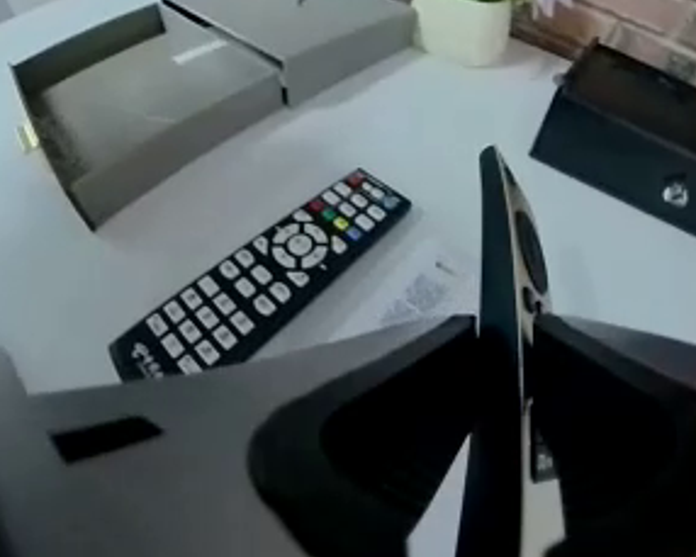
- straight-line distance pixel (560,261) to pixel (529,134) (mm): 139
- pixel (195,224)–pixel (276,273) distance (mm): 85
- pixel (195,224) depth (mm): 265
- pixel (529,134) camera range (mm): 291
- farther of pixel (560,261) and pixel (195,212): pixel (195,212)
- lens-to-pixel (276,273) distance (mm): 217
